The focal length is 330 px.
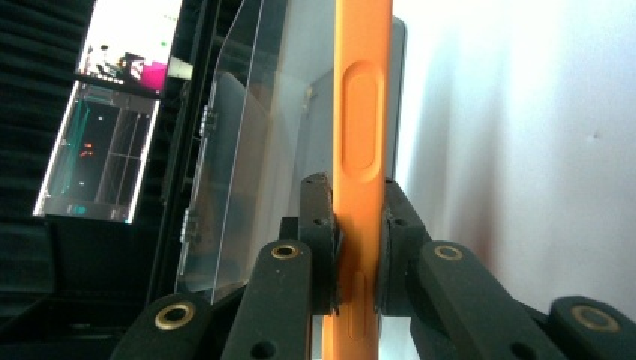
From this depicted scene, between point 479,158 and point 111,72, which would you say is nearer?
point 479,158

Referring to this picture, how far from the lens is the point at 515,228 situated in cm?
13.3

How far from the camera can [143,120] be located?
131.0 cm

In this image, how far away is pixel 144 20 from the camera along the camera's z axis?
1342 mm

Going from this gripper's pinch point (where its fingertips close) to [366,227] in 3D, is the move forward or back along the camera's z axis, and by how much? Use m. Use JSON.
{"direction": "back", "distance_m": 0.032}

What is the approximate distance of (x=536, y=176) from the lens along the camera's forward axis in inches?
5.09

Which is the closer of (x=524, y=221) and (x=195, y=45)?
(x=524, y=221)

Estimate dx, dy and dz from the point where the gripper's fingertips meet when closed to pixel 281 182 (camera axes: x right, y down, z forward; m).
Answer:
(-0.051, -0.005, 0.250)

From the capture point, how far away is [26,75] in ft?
4.65

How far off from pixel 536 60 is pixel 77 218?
4.276ft

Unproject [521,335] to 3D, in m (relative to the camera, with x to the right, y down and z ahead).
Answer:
(0.031, 0.023, 0.049)

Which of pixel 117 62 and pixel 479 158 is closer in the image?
pixel 479 158

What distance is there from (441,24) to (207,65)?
1.11 metres

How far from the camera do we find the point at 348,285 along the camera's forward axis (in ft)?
0.27

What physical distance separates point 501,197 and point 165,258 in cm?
100.8

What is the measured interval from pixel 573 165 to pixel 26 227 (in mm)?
1769

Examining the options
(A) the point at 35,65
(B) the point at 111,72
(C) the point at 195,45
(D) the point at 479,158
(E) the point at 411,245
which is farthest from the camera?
(A) the point at 35,65

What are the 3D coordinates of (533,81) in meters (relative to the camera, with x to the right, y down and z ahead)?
(0.091, -0.042, 0.136)

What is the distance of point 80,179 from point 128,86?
1.330ft

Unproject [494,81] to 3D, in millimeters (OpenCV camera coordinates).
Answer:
(83, -47, 153)

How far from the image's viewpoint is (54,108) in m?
1.44

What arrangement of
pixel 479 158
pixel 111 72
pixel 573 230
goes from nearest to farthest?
pixel 573 230
pixel 479 158
pixel 111 72

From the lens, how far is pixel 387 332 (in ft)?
0.61

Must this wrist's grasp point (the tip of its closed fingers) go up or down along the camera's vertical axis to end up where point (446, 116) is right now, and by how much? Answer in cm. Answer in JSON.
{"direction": "up", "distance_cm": 4.2}

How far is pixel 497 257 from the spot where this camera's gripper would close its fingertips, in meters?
0.08

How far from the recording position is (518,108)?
5.53 inches

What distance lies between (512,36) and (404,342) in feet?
0.53
